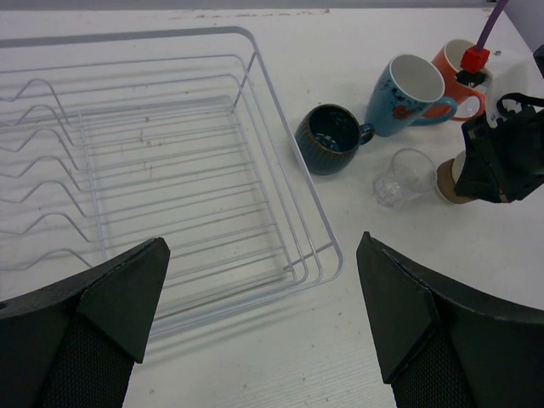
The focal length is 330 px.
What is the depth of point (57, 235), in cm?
36.4
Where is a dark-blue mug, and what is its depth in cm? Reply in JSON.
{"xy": [331, 140], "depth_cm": 47.5}
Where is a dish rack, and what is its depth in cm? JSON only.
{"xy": [170, 171], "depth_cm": 42.0}
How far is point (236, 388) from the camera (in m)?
0.345
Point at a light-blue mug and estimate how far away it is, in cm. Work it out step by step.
Position in the image: (405, 95)
Edge pixels: (369, 102), (443, 83)
Span in pixels = sqrt((443 - 369)^2 + (102 - 83)^2) = 76 px
Actual span ≈ 9.9 cm
Distance from the camera = focal length * actual span / span in pixels = 330 * 9.9 / 76 = 43.0 cm
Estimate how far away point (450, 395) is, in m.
0.071
